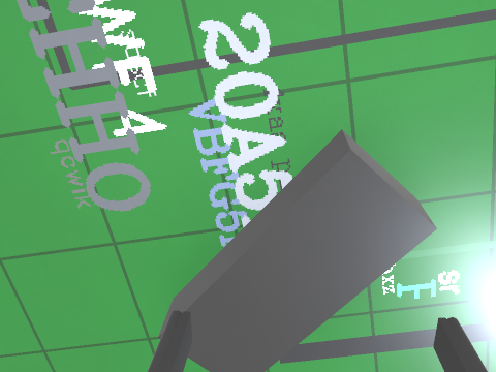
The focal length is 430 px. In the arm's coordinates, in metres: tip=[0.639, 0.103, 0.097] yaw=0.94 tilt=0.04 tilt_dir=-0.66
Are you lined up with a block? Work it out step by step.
Block: pixel (300, 259)
Where the gripper would land: (310, 286)
Gap right in the picture ≈ -0.004 m
Gap up in the picture ≈ 0.011 m
Picture right, in the arm's axes = (cos(yaw), sin(yaw)) = (cos(0.94), sin(0.94)) = (0.590, 0.808)
Picture up, in the arm's axes = (-sin(yaw), cos(yaw)) = (-0.808, 0.590)
Move = gap right · picture right + gap up · picture up = -0.004 · (0.590, 0.808) + 0.011 · (-0.808, 0.590) = (-0.011, 0.003) m
Goal = tip + move = (0.639, 0.103) + (-0.011, 0.003) = (0.628, 0.106) m
Distance to move = √((-0.011)² + 0.003²) = 0.011 m
Lined up (within 0.02 m)? 0.011 < 0.02, so yes
